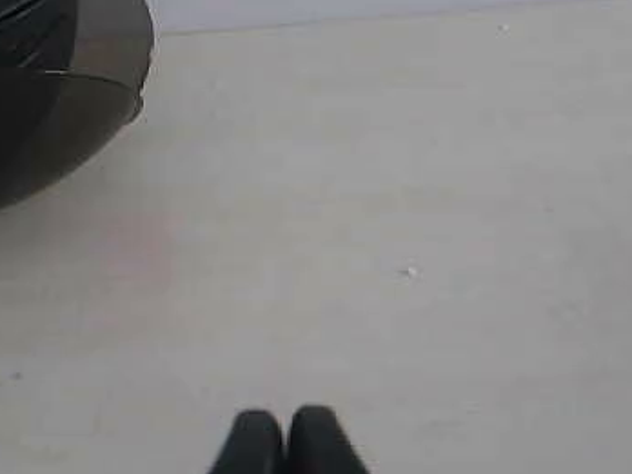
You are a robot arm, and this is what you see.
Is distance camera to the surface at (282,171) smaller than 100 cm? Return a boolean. True
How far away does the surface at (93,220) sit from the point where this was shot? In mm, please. Roughly 481 mm.
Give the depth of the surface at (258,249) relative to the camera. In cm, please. It's 45.1 cm away.
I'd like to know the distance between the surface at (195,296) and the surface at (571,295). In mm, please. My estimate is 173 mm.
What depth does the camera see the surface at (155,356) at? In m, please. Estimated at 0.389 m.
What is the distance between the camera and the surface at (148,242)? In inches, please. Somewhere near 18.1 in.
